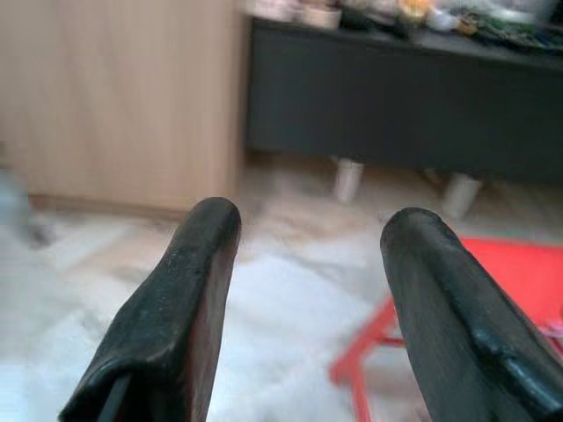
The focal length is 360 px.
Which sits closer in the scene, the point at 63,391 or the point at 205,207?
the point at 205,207

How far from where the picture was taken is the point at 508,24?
1.115 metres

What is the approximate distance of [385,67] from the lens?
34.85 inches

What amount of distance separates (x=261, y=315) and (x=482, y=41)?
96.4 centimetres

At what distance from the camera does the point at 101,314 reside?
0.803 metres

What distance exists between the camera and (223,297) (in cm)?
9.2

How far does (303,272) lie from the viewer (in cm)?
98.1

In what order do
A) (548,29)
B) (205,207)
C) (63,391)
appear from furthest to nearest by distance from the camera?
(548,29) → (63,391) → (205,207)

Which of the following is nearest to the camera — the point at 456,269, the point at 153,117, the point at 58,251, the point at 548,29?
the point at 456,269

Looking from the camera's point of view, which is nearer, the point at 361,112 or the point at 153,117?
the point at 153,117

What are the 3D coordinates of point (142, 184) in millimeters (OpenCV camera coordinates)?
(-362, -71, 911)

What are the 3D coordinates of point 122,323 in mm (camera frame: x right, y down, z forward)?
(-27, 19, 59)

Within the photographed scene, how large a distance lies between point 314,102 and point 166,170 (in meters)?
0.425

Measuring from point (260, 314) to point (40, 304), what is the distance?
50.7 centimetres

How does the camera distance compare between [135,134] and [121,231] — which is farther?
[121,231]

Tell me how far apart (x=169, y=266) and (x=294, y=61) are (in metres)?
0.902

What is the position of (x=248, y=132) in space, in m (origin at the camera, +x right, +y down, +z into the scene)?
(-0.098, -0.224, 0.997)

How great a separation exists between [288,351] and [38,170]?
76.7cm

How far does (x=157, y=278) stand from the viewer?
0.214 ft

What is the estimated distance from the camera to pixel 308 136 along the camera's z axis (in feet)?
3.289

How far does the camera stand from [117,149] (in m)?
0.853

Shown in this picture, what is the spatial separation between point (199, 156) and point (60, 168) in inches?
14.18

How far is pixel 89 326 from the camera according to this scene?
0.780m
